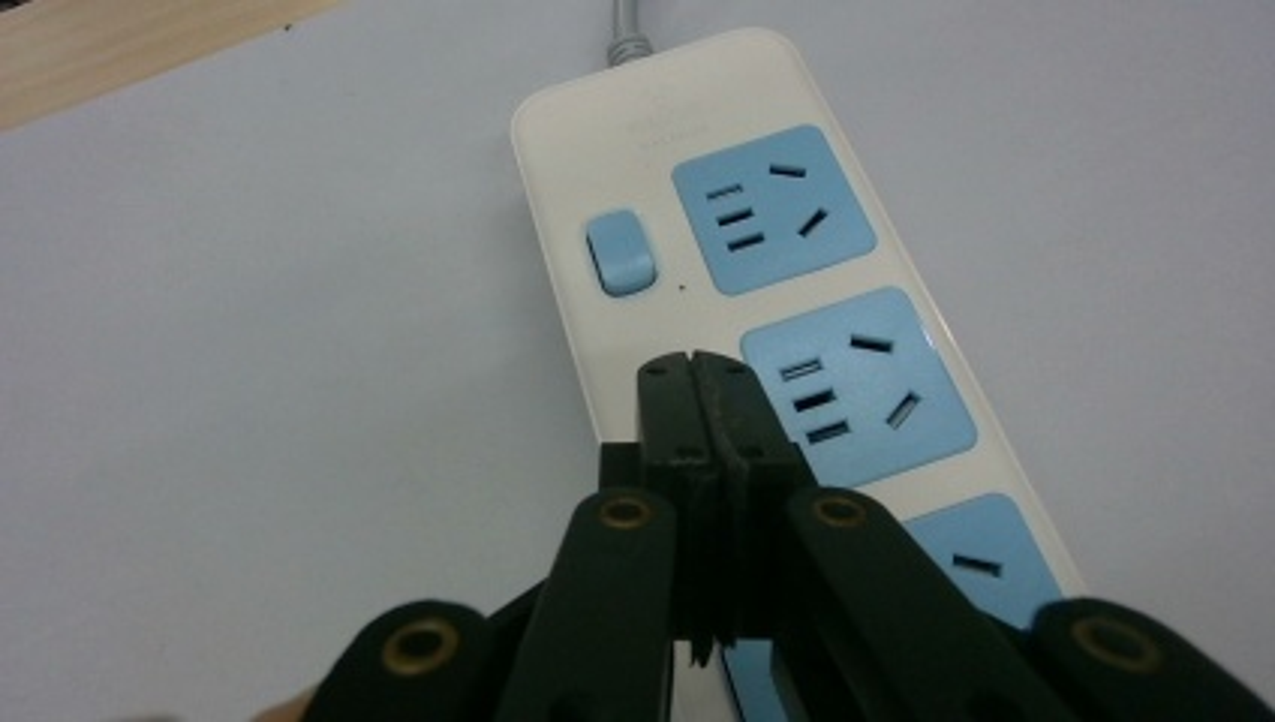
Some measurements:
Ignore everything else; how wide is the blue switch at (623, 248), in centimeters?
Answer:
Approx. 1.2 centimeters.
